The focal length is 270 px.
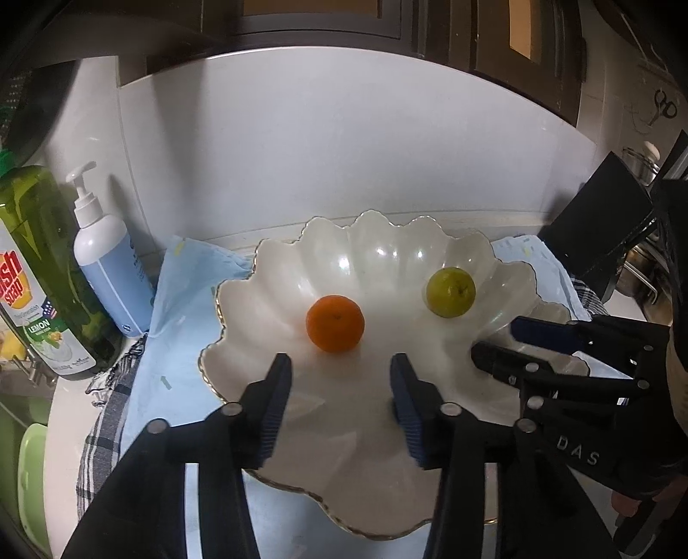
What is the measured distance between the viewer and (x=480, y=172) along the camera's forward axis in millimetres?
289

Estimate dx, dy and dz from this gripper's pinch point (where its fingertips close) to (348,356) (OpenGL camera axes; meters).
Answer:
(0.006, -0.018, -0.083)

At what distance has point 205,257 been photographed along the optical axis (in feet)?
0.786

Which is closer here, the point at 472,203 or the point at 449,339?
the point at 449,339

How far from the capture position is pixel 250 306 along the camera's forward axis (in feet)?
0.647

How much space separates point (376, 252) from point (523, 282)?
0.512ft

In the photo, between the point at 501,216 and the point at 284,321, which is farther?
the point at 501,216

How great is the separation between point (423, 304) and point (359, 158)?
161mm

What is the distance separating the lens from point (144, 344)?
0.207 metres

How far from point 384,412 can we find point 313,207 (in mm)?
208

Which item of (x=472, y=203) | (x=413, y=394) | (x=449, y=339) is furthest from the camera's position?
(x=472, y=203)

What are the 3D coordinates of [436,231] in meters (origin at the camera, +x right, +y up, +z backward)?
(0.104, 0.067, -0.270)

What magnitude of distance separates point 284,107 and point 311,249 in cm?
13.9

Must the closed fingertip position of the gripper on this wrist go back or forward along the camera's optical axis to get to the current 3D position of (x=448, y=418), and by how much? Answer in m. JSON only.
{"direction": "back", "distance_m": 0.058}

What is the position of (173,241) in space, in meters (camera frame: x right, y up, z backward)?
(-0.173, 0.053, -0.229)

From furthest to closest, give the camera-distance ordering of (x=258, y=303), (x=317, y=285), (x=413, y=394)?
(x=317, y=285), (x=258, y=303), (x=413, y=394)

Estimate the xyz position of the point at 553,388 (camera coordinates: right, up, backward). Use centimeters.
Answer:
(8.9, -4.1, -7.9)

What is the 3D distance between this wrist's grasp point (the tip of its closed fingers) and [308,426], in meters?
0.062

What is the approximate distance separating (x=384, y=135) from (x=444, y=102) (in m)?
0.084

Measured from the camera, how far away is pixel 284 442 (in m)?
0.129

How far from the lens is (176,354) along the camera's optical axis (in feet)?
0.686

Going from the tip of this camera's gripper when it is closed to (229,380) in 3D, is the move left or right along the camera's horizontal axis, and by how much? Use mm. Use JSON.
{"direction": "left", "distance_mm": 66}

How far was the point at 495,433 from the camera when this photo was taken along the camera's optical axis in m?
0.067

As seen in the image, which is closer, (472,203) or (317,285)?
(317,285)

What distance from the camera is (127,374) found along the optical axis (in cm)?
17.9

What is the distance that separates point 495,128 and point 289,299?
0.324m

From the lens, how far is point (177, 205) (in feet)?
0.708
